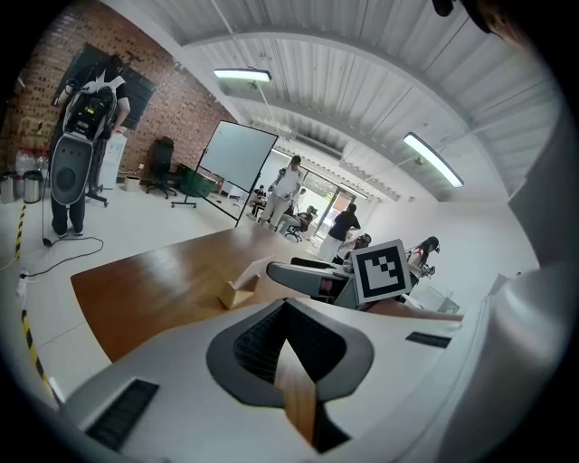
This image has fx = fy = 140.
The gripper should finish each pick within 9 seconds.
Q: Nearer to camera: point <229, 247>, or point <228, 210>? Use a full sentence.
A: From the camera's viewpoint, the closer of point <229, 247> and point <228, 210> is point <229, 247>.
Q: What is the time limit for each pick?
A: Each pick should be finished within 9 seconds.
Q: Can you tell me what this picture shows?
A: It is a wide-angle view from a gripper over a brown wooden table, in a bright room with a brick wall, a whiteboard and several people in the background.
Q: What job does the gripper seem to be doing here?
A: Handling a wooden piece
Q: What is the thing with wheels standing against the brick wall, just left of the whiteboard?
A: It is a black office chair.
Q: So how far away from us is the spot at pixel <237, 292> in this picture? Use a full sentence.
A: Along the camera's viewing axis, the spot at pixel <237, 292> is 0.9 feet out.
